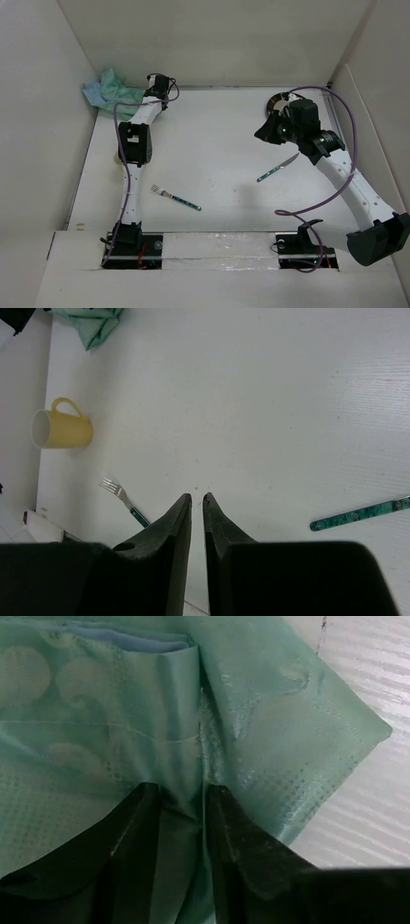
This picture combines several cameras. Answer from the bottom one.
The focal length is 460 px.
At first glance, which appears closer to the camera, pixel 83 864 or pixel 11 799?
pixel 83 864

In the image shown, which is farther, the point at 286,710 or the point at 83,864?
the point at 286,710

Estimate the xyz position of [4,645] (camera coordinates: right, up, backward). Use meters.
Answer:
(-0.060, 0.037, -0.133)

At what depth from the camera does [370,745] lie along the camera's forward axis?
0.459ft

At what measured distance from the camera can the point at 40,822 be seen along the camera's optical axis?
14.1cm

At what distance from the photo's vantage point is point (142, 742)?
137 mm

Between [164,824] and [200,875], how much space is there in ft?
0.064

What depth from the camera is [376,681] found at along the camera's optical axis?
0.141 m

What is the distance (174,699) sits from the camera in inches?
5.20

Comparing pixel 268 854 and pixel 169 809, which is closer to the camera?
pixel 268 854

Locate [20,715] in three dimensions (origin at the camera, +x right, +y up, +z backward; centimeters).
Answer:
(-5.7, 1.7, -13.8)

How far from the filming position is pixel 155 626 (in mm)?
141

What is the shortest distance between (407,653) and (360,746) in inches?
1.25

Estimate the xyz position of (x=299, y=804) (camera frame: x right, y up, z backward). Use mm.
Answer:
(29, -10, -140)

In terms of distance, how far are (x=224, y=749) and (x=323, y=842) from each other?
1.80 inches

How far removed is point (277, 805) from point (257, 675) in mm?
40

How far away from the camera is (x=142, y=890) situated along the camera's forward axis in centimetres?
10.6

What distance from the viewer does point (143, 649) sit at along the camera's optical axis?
0.132 metres

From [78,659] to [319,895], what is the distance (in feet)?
0.387

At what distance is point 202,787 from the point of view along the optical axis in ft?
0.460
